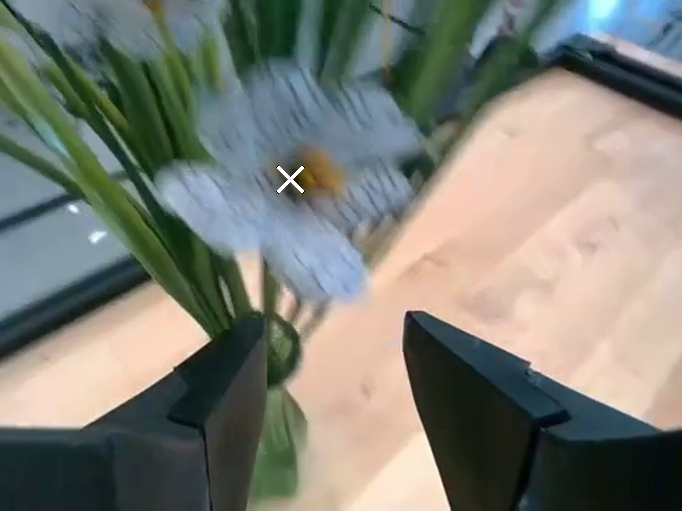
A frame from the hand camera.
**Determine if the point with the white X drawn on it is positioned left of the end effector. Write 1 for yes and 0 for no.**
1

